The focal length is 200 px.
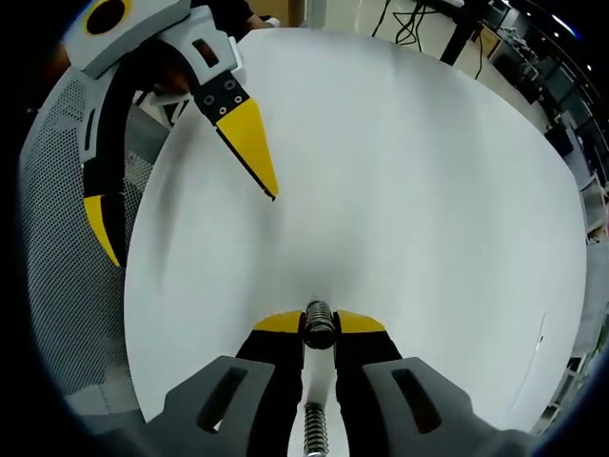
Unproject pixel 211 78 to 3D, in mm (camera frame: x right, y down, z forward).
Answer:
(-50, -73, 71)

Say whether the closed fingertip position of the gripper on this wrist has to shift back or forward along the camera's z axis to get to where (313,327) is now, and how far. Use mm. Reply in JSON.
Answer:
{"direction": "back", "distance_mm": 36}

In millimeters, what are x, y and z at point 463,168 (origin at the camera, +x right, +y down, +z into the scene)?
(164, -62, 167)

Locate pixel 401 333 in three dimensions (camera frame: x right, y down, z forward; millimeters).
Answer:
(69, 83, 129)

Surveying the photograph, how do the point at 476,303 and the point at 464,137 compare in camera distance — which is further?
the point at 464,137

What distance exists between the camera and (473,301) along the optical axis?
0.134 m

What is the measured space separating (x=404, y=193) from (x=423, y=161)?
0.151 ft

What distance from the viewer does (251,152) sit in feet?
0.278

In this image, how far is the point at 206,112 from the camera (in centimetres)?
7.6

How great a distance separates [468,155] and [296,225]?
21.1cm

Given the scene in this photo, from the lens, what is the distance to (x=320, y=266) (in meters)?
0.142

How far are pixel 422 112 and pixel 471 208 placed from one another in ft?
0.400

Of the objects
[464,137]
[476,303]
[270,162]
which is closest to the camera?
[270,162]

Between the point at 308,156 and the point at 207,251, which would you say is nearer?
the point at 207,251

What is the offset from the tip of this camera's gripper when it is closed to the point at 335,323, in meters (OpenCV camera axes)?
(0.008, -0.011, -0.029)

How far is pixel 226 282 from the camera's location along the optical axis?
13.7 cm

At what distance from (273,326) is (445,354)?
0.157 meters

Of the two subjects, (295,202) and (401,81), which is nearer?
(295,202)

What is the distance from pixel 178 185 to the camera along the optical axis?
156 mm

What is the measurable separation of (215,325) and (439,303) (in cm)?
18.0

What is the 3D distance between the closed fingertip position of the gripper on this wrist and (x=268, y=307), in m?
0.036

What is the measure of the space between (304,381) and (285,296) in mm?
70

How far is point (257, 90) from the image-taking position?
0.605 feet

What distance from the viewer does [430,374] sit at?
42mm

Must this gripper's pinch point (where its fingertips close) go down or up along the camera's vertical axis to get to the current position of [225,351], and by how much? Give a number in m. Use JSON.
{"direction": "down", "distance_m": 0.036}

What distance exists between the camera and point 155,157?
17.1 cm

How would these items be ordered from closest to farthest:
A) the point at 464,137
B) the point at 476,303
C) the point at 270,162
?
the point at 270,162, the point at 476,303, the point at 464,137
